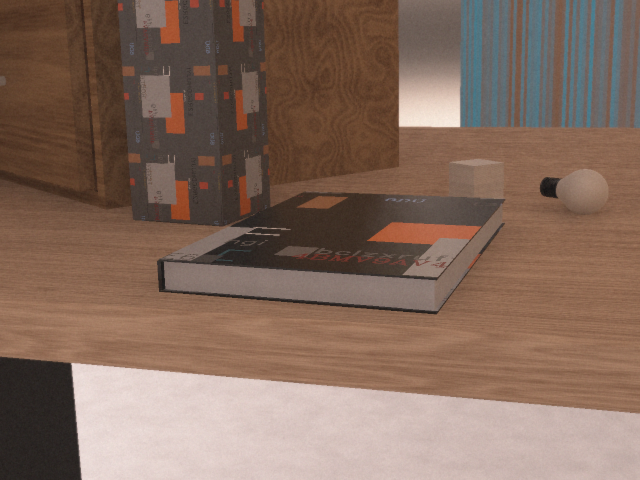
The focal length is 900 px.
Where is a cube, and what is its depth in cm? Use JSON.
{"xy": [476, 179], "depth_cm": 63.6}
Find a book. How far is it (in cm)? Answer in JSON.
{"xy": [342, 251], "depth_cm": 43.9}
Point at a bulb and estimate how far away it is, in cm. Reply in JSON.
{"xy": [578, 191], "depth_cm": 58.2}
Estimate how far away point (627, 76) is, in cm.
457.6
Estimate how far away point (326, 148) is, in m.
0.778
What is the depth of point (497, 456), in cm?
179.2
